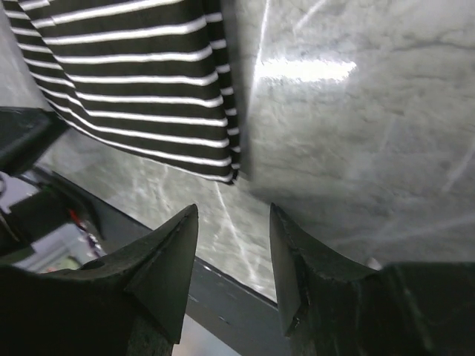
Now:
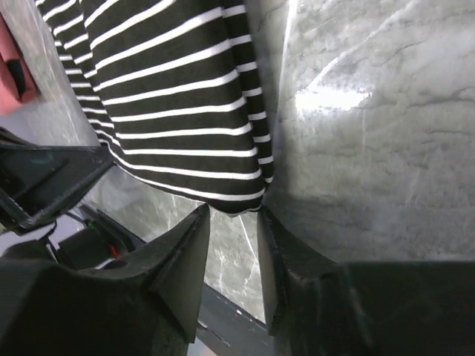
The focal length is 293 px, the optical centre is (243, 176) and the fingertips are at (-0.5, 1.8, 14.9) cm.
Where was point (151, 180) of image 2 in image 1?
[118, 143]
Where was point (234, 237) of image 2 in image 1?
[205, 193]
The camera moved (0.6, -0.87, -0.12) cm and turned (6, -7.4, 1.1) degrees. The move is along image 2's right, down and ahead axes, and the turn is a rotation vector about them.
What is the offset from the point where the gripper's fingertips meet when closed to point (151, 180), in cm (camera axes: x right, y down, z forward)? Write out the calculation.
Match in image 1: (118, 143)
Lens distortion: small
Corrected for the turn = (118, 143) rotated by (-6, 7.4, -1.1) degrees = (161, 177)
Disparity in x = 161 - 151 = 10 px
Pixels from centre = 161 - 243 = -82 px
Depth = (focal length * move right - pixels from centre * move ahead) / disparity = (293 * 0.6 - (-82) * (-0.12)) / 10 = (175.8 - 9.84) / 10 = 165.96 / 10 = 16.6 cm
Right of the camera = (x - centre x) * depth / focal length = (151 - 243) * 16.6 / 293 = -5.2 cm
Down from the camera = (y - centre y) * depth / focal length = (180 - 176) * 16.6 / 293 = 0.2 cm
From the fingertips = (right, down, depth) - fingertips = (-5.2, 0.2, 16.6) - (-0.5, 1.8, 14.9) = (-4.7, -1.6, 1.7) cm
Would the fingertips close on that exact spot? no
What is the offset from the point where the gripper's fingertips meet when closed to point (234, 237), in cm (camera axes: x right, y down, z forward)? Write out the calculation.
Match in image 1: (205, 193)
Lens distortion: small
Corrected for the turn = (205, 193) rotated by (-6, 7.4, -1.1) degrees = (243, 224)
Disparity in y = 224 - 237 = -13 px
Pixels from centre = 224 - 176 = 48 px
Depth = (focal length * move down - pixels from centre * move ahead) / disparity = (293 * (-0.87) - 48 * (-0.12)) / (-13) = (-254.91 - (-5.76)) / (-13) = -249.15 / (-13) = 19.2 cm
Right of the camera = (x - centre x) * depth / focal length = (234 - 243) * 19.2 / 293 = -0.6 cm
Down from the camera = (y - centre y) * depth / focal length = (237 - 176) * 19.2 / 293 = 4.0 cm
From the fingertips = (right, down, depth) - fingertips = (-0.6, 4.0, 19.2) - (-0.5, 1.8, 14.9) = (-0.1, 2.2, 4.3) cm
Would the fingertips close on that exact spot? no
